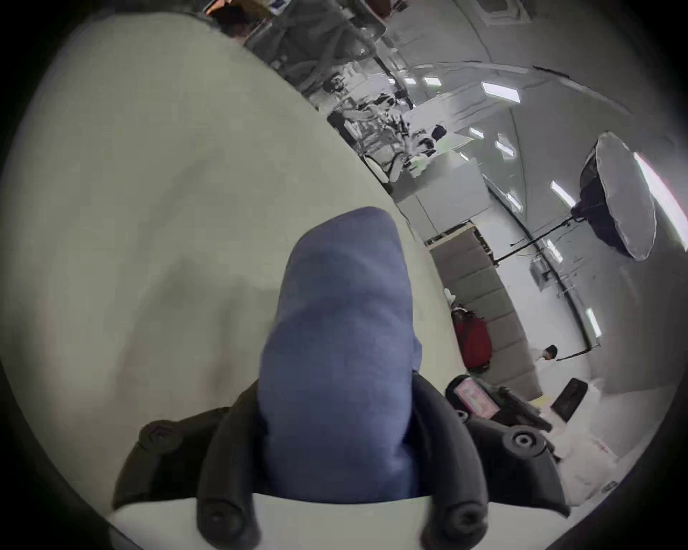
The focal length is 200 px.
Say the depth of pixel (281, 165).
Approximately 25 centimeters
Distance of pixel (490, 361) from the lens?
Approximately 81 centimeters
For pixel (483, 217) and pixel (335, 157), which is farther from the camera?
Pixel (483, 217)
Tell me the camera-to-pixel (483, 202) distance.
Approximately 287 centimeters
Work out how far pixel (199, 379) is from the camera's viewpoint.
Approximately 8 centimeters
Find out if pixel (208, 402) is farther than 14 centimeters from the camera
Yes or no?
No
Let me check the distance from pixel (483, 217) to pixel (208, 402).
Approximately 831 centimeters
